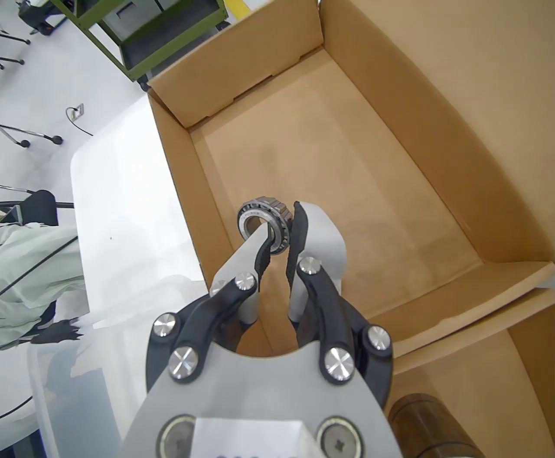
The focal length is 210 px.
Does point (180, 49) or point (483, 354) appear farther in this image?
point (180, 49)

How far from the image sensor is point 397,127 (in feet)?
0.619

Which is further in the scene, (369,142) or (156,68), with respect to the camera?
(156,68)

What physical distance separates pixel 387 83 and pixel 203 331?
22.9 cm

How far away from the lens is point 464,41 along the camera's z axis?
0.418 ft

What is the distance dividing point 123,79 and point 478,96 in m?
1.856

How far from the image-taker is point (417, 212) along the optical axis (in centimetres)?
18.2

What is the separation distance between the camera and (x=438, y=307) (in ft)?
0.441

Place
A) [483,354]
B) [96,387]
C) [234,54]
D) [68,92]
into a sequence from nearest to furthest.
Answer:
[483,354] → [234,54] → [96,387] → [68,92]

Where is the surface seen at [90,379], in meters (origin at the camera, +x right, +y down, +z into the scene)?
(-0.241, 0.214, 0.259)

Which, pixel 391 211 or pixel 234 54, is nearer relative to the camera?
pixel 391 211

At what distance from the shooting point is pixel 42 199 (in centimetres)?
67.0

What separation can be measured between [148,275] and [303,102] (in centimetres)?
28.1

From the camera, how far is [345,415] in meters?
0.047

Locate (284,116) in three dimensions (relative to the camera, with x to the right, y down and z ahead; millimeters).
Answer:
(17, -122, 239)

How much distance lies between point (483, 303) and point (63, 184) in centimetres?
188.0

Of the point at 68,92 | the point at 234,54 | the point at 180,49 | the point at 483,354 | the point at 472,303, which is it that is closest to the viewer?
the point at 472,303

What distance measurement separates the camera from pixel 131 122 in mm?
321

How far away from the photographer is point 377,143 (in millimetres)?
203

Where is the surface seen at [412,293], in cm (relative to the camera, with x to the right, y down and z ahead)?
(12.3, 6.2, 17.2)

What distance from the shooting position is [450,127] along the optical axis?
137 mm

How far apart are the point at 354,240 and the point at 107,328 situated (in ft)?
1.068

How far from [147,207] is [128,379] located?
216 millimetres
